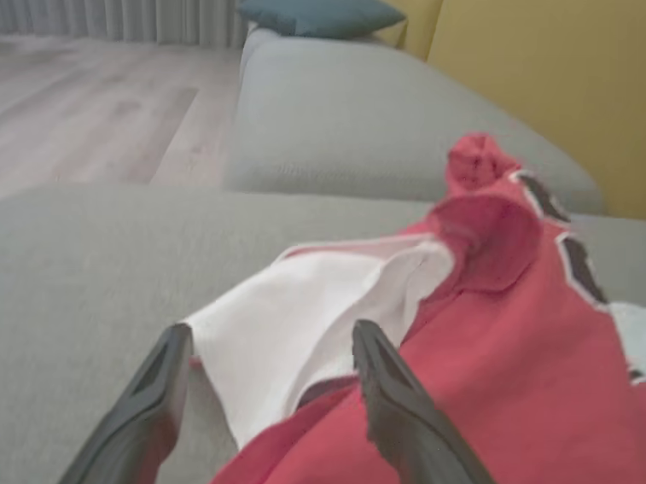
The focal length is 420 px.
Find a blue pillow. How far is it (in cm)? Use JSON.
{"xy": [328, 14], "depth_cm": 141.8}
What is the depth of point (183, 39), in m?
3.23
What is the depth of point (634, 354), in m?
0.24
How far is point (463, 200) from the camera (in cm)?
20.0
